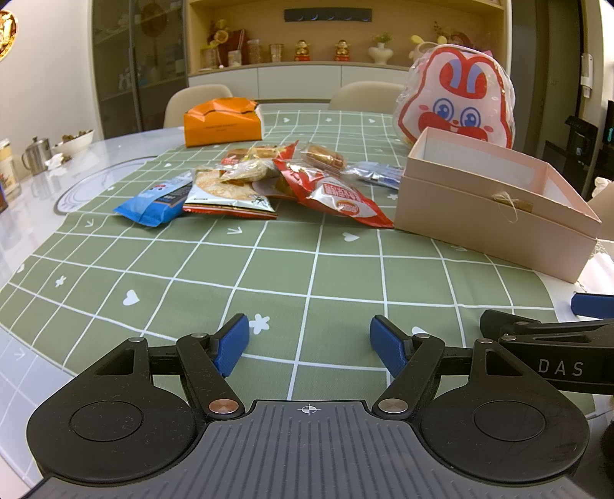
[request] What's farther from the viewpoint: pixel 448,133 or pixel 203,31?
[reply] pixel 203,31
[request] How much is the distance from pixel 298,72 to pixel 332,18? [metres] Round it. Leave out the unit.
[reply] 0.5
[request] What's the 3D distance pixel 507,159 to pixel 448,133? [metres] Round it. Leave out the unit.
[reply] 0.1
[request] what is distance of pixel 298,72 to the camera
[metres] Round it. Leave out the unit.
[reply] 1.2
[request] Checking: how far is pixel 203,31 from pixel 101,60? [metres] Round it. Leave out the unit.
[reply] 0.8
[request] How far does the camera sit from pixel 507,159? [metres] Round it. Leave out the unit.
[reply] 0.3
